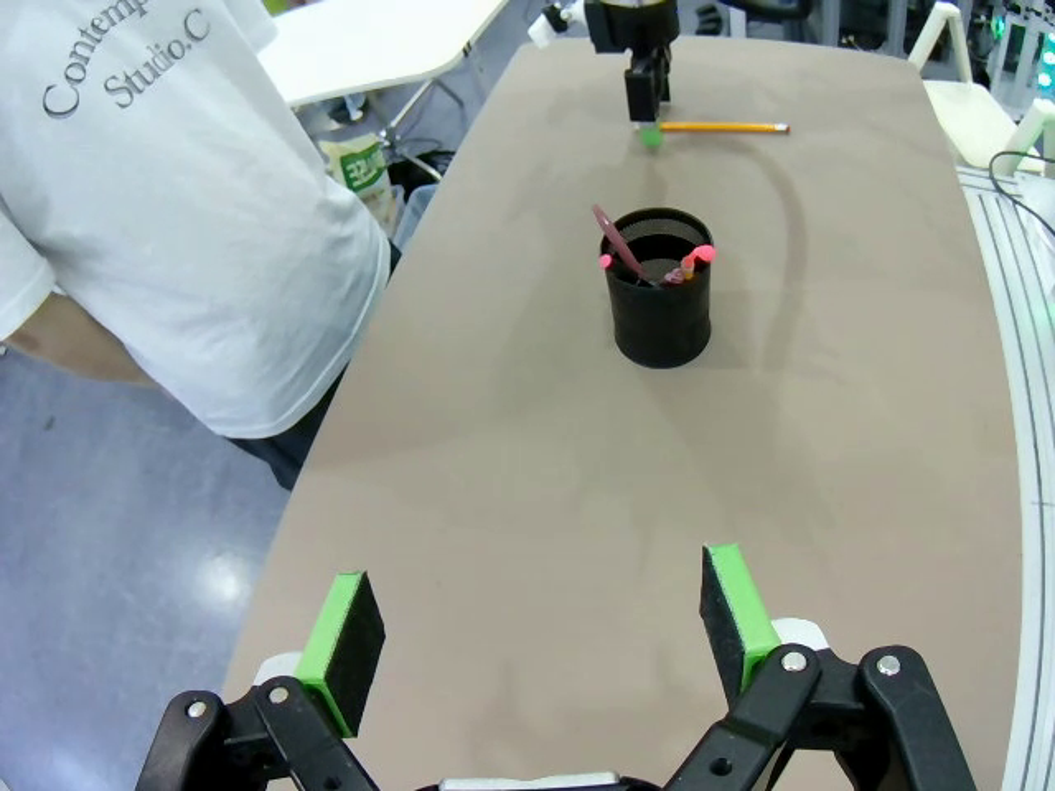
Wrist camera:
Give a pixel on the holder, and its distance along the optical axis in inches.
[660, 312], 16.5 in

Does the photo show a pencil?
Yes.

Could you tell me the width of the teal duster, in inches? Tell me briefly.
There isn't a teal duster in this view.

